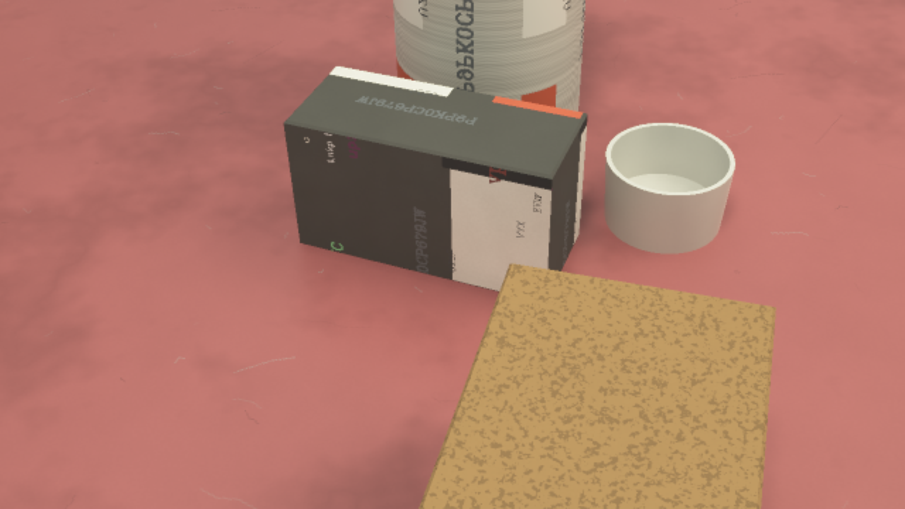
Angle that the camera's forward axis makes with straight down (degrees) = 50
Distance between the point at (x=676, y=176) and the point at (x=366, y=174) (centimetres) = 11
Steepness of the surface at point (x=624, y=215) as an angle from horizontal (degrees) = 86
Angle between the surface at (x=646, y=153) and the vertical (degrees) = 3
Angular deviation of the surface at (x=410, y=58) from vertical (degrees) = 0
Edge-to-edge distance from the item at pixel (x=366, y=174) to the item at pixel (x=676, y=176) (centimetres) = 1
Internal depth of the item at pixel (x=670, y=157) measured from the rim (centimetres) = 2
